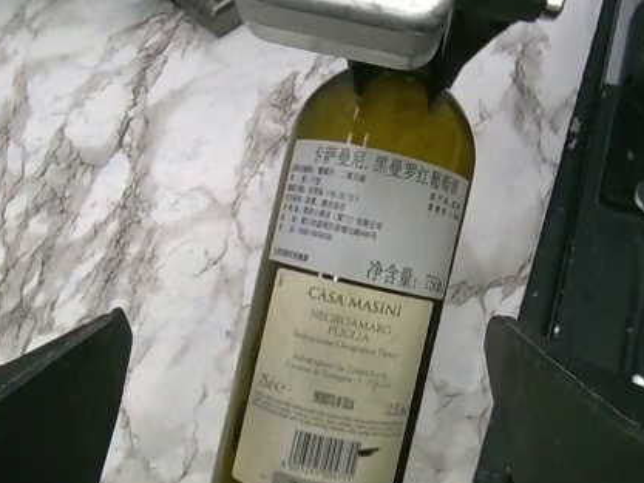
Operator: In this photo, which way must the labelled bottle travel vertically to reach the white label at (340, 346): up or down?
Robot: down
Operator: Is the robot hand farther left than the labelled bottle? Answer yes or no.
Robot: yes
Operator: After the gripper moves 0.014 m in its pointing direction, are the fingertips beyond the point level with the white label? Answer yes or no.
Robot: no
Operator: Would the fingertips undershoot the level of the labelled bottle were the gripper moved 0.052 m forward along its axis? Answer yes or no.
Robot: yes
